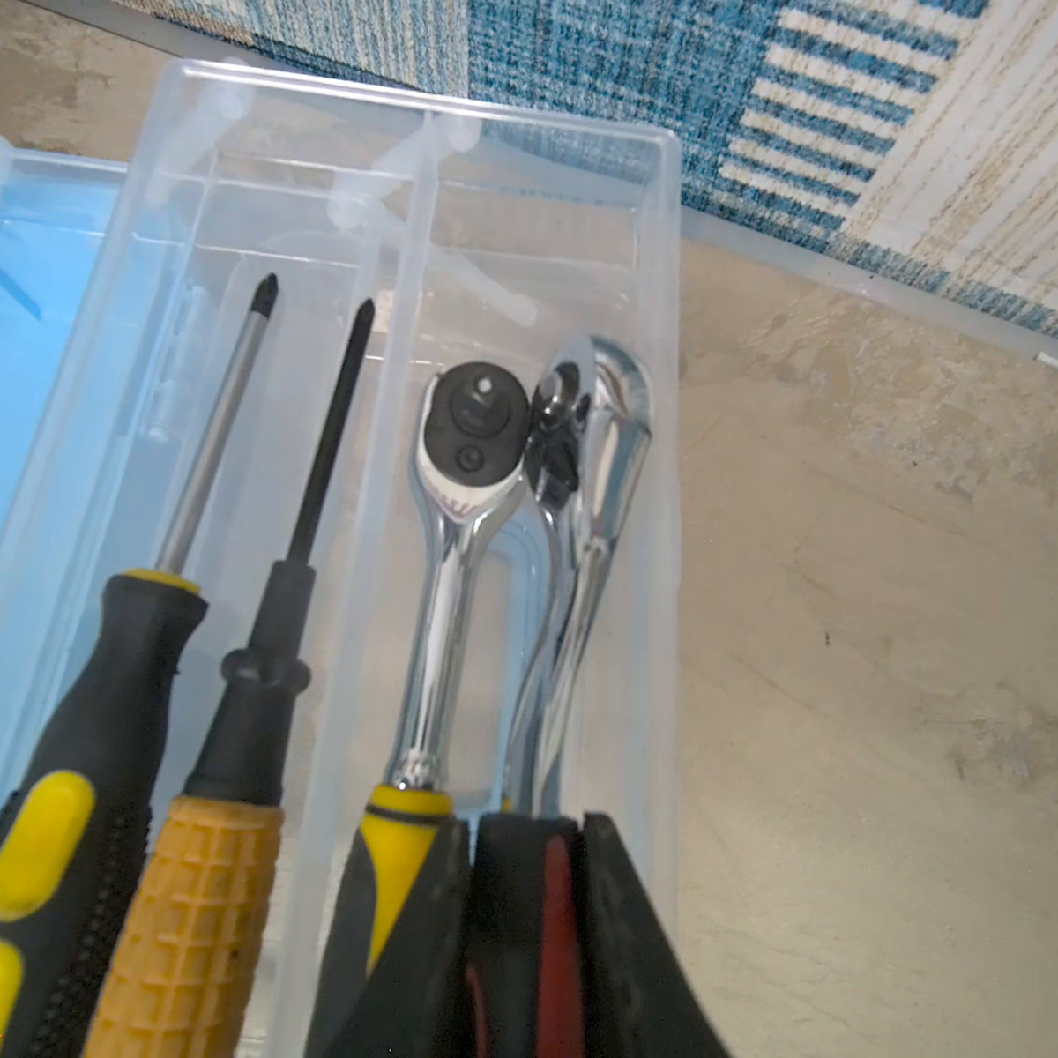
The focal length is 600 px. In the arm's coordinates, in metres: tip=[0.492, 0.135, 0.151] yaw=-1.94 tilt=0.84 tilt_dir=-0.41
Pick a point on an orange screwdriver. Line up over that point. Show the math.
Orange screwdriver: at (209, 915)
Spot straight below the gripper: (518, 863)
Gap right in the picture ≈ -0.048 m
Gap up in the picture ≈ -0.007 m
Picture right, in the arm's axes = (cos(yaw), sin(yaw)) = (cos(-1.94), sin(-1.94)) = (-0.361, -0.933)
Picture up, in the arm's axes = (-sin(yaw), cos(yaw)) = (0.933, -0.361)
Move = gap right × picture right + gap up × picture up = -0.048 × (-0.361, -0.933) + (-0.007) × (0.933, -0.361) = (0.011, 0.047) m
New position = tip + move = (0.492, 0.135) + (0.011, 0.047) = (0.503, 0.182) m
Length of the move = √(0.011² + 0.047²) = 0.048 m
Lined up already (within 0.02 m)? 0.048 ≥ 0.02, so no
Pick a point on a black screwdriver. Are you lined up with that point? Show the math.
Black screwdriver: at (72, 825)
Spot straight below the gripper: (518, 863)
Gap right in the picture ≈ -0.071 m
Gap up in the picture ≈ 0.006 m
Picture right, in the arm's axes = (cos(yaw), sin(yaw)) = (cos(-1.94), sin(-1.94)) = (-0.361, -0.933)
Picture up, in the arm's axes = (-sin(yaw), cos(yaw)) = (0.933, -0.361)
Move = gap right × picture right + gap up × picture up = -0.071 × (-0.361, -0.933) + 0.006 × (0.933, -0.361) = (0.031, 0.064) m
New position = tip + move = (0.492, 0.135) + (0.031, 0.064) = (0.523, 0.199) m
Length of the move = √(0.031² + 0.064²) = 0.071 m
Lined up (within 0.02 m)? 0.071 ≥ 0.02, so no
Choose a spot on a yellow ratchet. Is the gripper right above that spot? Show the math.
Yellow ratchet: at (467, 459)
Spot straight below the gripper: (518, 863)
Gap right in the picture ≈ -0.010 m
Gap up in the picture ≈ 0.070 m
Picture right, in the arm's axes = (cos(yaw), sin(yaw)) = (cos(-1.94), sin(-1.94)) = (-0.361, -0.933)
Picture up, in the arm's axes = (-sin(yaw), cos(yaw)) = (0.933, -0.361)
Move = gap right × picture right + gap up × picture up = -0.010 × (-0.361, -0.933) + 0.070 × (0.933, -0.361) = (0.069, -0.016) m
New position = tip + move = (0.492, 0.135) + (0.069, -0.016) = (0.561, 0.119) m
Length of the move = √(0.069² + (-0.016)²) = 0.071 m
Lined up (within 0.02 m)? 0.071 ≥ 0.02, so no
